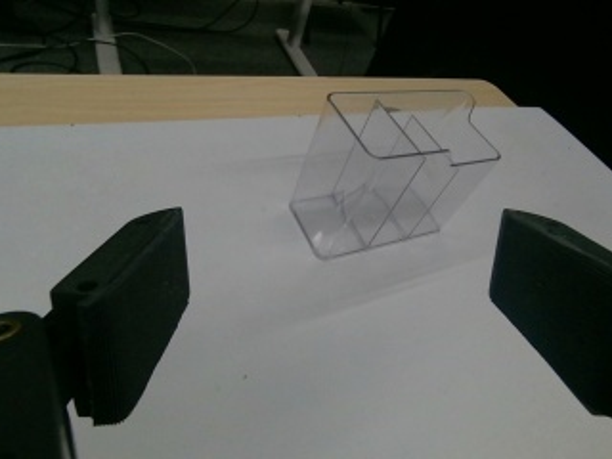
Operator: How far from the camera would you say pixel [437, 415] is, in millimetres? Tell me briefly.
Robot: 252 millimetres.
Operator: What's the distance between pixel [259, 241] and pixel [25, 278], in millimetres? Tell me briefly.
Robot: 142 millimetres or so.
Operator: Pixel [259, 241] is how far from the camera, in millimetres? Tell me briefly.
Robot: About 302 millimetres.
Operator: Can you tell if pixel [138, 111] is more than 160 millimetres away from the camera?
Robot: Yep
